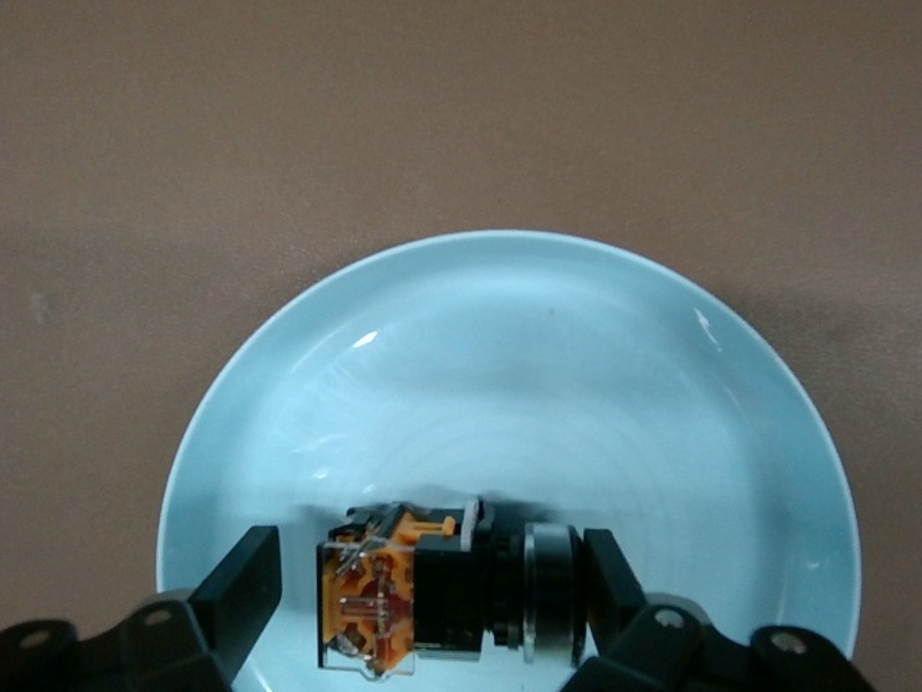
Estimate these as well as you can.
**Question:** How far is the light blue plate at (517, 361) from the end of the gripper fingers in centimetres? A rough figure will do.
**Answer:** 7 cm.

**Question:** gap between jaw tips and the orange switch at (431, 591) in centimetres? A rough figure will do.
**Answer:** 3 cm.

